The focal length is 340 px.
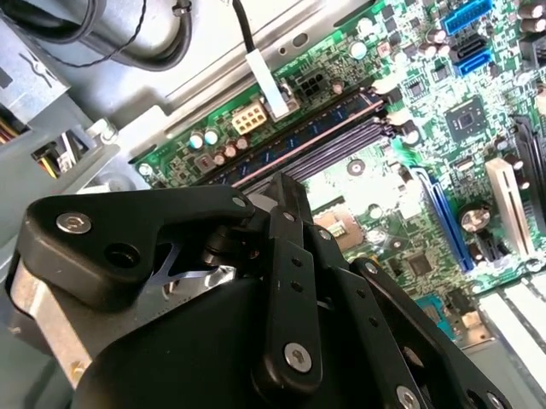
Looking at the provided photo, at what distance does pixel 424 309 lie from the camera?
0.282 metres

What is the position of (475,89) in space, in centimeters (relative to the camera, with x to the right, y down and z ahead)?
(12.1, -6.9, 19.9)

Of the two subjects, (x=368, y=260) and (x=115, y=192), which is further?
(x=368, y=260)

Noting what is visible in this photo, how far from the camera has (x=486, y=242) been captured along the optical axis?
0.809ft

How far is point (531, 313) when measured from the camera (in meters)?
0.256

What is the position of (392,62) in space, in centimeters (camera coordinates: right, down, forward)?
(6.8, -8.0, 19.1)

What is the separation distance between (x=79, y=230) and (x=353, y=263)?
85mm

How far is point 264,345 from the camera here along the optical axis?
0.203 ft

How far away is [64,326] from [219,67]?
0.178 metres

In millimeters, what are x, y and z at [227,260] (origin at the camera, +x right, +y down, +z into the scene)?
(-15, 19, 111)

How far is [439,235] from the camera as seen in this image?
25.5cm

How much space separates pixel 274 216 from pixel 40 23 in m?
0.160

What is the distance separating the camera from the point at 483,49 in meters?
0.182

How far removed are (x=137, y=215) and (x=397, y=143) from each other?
0.180m

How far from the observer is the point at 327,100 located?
202 mm

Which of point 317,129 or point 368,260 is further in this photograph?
point 317,129

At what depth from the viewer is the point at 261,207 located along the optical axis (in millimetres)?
128

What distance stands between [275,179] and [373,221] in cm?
12.3

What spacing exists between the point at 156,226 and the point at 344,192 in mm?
171

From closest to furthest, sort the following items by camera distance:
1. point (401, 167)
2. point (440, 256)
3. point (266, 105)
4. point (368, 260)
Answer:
point (368, 260) < point (266, 105) < point (401, 167) < point (440, 256)

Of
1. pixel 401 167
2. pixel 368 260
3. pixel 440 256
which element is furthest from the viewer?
pixel 440 256

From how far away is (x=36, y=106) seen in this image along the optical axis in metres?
0.159

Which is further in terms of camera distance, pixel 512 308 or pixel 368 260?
pixel 512 308
